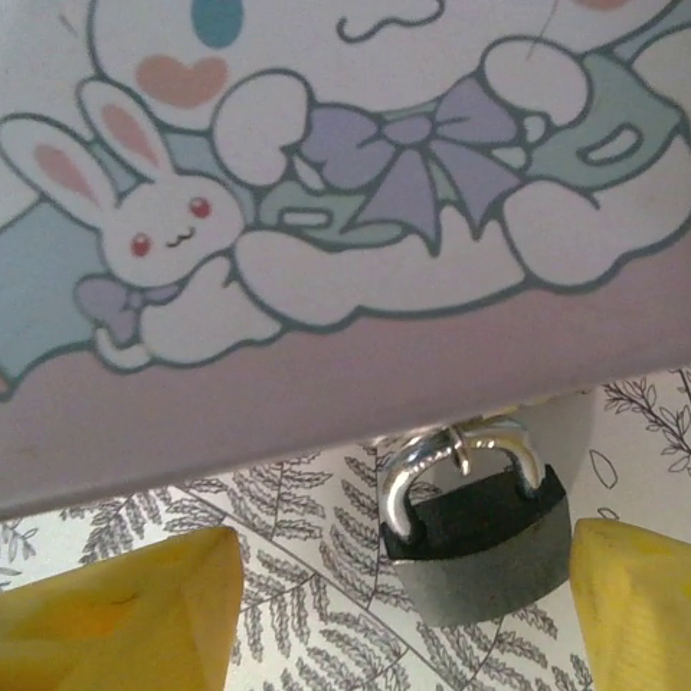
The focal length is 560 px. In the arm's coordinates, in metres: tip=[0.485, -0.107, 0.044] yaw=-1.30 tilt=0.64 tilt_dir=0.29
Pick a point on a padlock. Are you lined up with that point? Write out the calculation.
Padlock: pixel (477, 537)
Where the gripper would land if lowered vertically: (405, 549)
Error right in the image ≈ 0.012 m
Error up in the image ≈ 0.002 m
Image right, in the arm's axes = (cos(yaw), sin(yaw)) = (cos(-1.30), sin(-1.30)) = (0.267, -0.964)
Image up, in the arm's axes = (-sin(yaw), cos(yaw)) = (0.964, 0.267)
Move = error right × image right + error up × image up = 0.012 × (0.267, -0.964) + 0.002 × (0.964, 0.267) = (0.005, -0.011) m
Goal = tip + move = (0.485, -0.107) + (0.005, -0.011) = (0.490, -0.118) m
Distance to move = √(0.005² + (-0.011)²) = 0.012 m
Lined up (within 0.02 m)? 0.012 < 0.02, so yes
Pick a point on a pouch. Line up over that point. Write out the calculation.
Pouch: pixel (363, 216)
Where the gripper would land if lowered vertically: (405, 549)
Error right in the image ≈ -0.003 m
Error up in the image ≈ 0.037 m
Image right, in the arm's axes = (cos(yaw), sin(yaw)) = (cos(-1.30), sin(-1.30)) = (0.267, -0.964)
Image up, in the arm's axes = (-sin(yaw), cos(yaw)) = (0.964, 0.267)
Move = error right × image right + error up × image up = -0.003 × (0.267, -0.964) + 0.037 × (0.964, 0.267) = (0.035, 0.013) m
Goal = tip + move = (0.485, -0.107) + (0.035, 0.013) = (0.520, -0.094) m
Distance to move = √(0.035² + 0.013²) = 0.037 m
Lined up before moving (within 0.02 m)? 0.037 ≥ 0.02, so no
